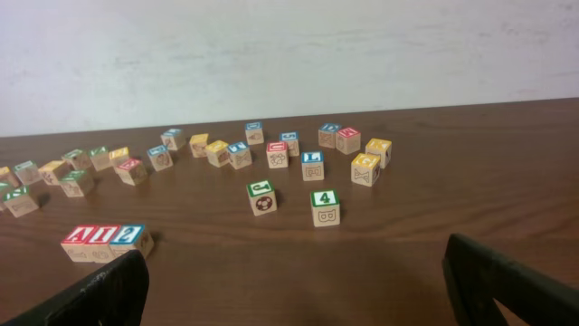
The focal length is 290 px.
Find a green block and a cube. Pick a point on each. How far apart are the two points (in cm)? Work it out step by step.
Green block: pixel (258, 188), depth ≈ 36.6 cm
Cube: pixel (366, 161), depth ≈ 38.8 cm
Offset in the image plane ≈ 14.5 cm
Depth offset = 38.8 − 36.6 = 2.2 cm
Straight-line distance = √(offset in the image plane² + depth offset²) = √(14.5² + 2.2²) = 14.7 cm
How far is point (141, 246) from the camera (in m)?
0.32
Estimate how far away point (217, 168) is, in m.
0.47
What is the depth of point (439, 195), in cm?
36.1
